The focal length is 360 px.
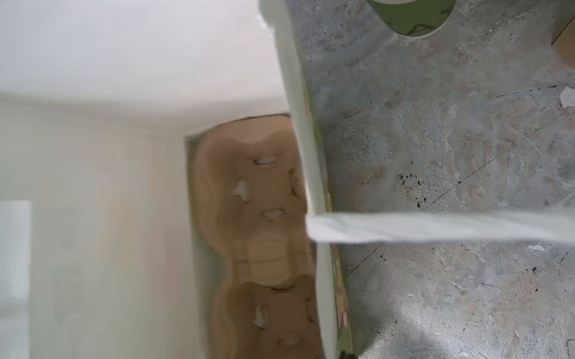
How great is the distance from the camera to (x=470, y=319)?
0.931 feet

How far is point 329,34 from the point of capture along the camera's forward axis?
33.6 centimetres

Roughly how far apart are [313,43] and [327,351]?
30.3 cm

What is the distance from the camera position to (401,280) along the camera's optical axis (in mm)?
306

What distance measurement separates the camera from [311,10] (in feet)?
1.129

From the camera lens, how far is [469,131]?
0.285m

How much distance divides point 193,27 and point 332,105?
0.817ft

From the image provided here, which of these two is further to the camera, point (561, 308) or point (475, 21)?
point (475, 21)

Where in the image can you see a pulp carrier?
[256, 263]

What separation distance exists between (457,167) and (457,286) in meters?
0.091

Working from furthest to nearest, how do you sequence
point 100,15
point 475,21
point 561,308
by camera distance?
point 475,21
point 561,308
point 100,15

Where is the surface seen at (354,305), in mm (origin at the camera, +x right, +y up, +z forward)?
(62, -105, 322)

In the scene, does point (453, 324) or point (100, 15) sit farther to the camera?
point (453, 324)

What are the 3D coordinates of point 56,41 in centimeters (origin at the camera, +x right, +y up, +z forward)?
(-5.5, 3.1, 9.4)

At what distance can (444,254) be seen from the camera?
0.292 meters

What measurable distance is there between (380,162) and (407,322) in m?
0.130

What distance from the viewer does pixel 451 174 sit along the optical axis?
290 millimetres

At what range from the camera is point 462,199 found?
0.287 metres
